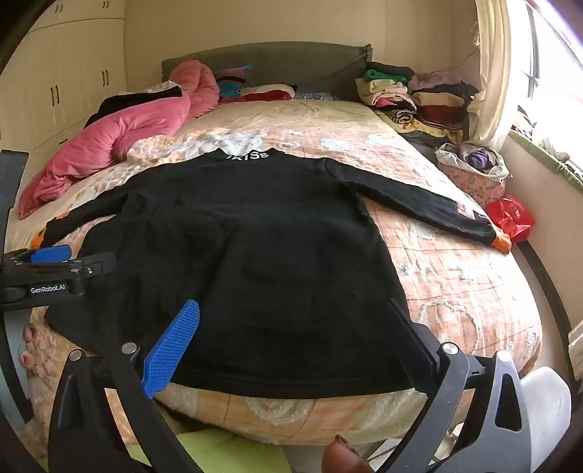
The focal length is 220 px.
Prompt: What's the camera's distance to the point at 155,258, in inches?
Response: Approximately 9.3 inches.

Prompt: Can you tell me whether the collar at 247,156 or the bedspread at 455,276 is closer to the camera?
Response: The bedspread is nearer.

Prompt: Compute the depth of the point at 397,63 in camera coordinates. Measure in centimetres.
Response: The camera is 157.2 centimetres from the point at 397,63.

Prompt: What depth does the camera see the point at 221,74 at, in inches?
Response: Approximately 60.3 inches.

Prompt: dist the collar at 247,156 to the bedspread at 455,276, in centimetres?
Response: 44.6 centimetres or so.

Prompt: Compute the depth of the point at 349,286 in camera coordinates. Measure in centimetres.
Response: Its depth is about 21.3 centimetres.

